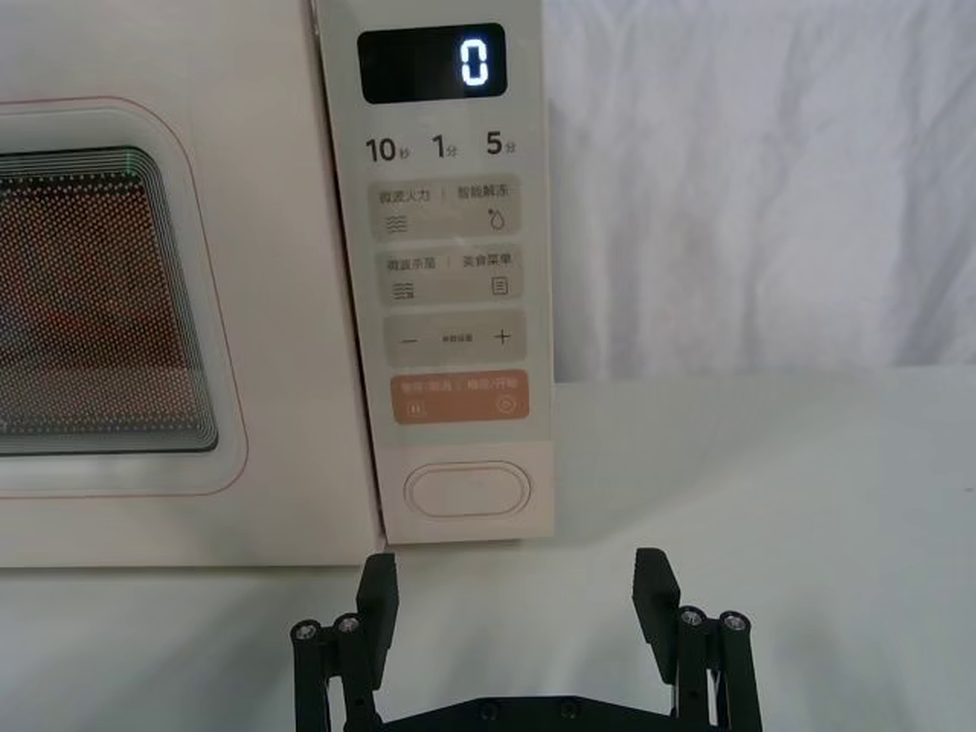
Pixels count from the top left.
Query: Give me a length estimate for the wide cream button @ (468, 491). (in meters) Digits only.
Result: 0.055
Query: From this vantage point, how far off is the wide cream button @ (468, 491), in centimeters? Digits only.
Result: 27.3
